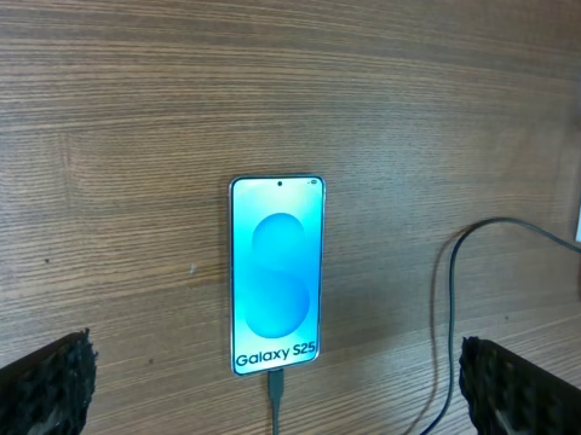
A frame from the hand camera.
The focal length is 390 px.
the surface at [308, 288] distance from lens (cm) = 30
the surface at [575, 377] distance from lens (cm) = 50
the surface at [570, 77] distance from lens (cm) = 39
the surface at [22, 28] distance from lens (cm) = 20
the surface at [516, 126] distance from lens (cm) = 37
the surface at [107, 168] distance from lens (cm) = 23
